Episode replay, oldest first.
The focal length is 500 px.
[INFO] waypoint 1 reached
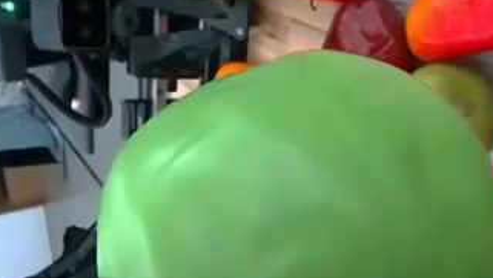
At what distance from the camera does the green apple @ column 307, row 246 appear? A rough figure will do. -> About 7 centimeters.
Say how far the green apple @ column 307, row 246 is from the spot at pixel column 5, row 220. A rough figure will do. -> About 503 centimeters.
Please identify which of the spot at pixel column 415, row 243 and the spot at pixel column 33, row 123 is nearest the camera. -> The spot at pixel column 415, row 243.
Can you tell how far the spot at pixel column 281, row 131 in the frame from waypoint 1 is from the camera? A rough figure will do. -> About 8 centimeters.
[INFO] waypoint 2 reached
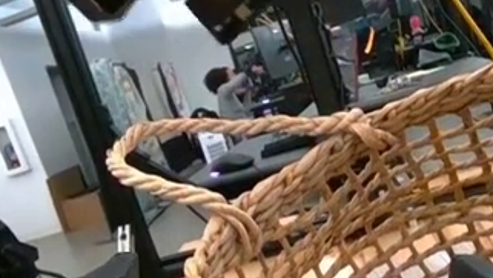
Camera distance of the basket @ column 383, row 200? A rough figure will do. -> About 35 centimeters.
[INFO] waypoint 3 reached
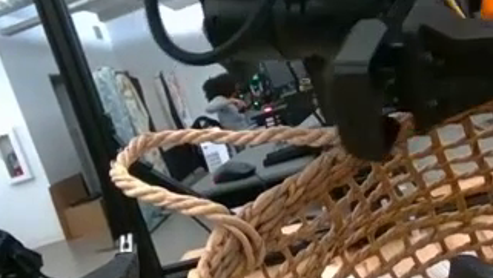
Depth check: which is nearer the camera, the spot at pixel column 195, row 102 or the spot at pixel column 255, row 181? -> The spot at pixel column 255, row 181.
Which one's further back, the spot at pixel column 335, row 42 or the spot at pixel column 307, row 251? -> The spot at pixel column 307, row 251.
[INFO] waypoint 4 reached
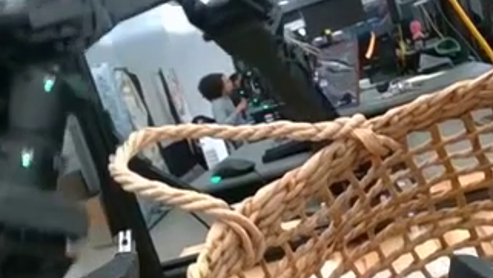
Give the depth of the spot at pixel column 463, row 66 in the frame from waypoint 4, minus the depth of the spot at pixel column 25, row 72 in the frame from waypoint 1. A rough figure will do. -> 87 centimeters.
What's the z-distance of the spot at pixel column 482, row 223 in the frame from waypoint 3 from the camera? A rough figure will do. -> About 35 centimeters.
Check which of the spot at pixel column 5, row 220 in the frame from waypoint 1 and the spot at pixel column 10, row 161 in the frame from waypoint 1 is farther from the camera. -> The spot at pixel column 5, row 220 in the frame from waypoint 1.
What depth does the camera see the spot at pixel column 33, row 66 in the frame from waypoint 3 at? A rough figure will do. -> About 556 centimeters.
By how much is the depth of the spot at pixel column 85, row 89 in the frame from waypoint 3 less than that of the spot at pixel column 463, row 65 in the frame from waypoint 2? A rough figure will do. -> 49 centimeters.
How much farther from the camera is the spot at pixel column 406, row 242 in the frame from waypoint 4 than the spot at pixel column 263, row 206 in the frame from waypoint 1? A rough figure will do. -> 28 centimeters.
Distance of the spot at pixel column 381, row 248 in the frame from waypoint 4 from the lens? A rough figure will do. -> About 37 centimeters.
